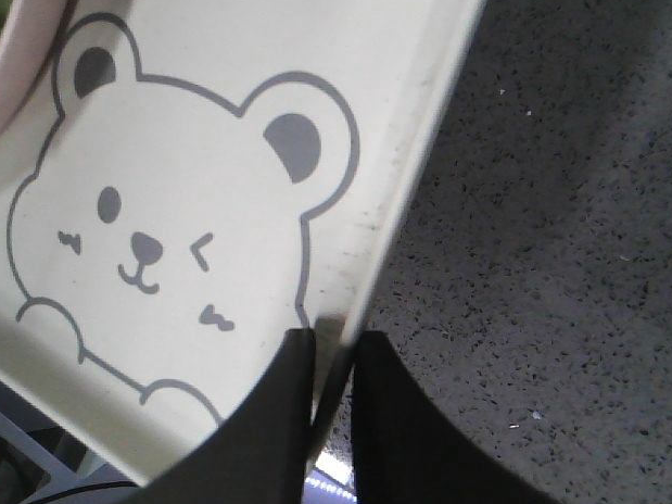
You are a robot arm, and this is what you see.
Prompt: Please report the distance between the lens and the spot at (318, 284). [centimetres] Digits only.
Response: 12.6

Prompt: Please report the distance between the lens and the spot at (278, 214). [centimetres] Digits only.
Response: 13.0

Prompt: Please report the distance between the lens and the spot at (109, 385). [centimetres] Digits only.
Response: 15.3

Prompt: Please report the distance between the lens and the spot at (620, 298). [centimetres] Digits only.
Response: 21.6

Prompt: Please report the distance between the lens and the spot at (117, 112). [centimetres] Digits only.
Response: 14.7

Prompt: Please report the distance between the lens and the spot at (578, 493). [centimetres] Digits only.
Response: 21.1

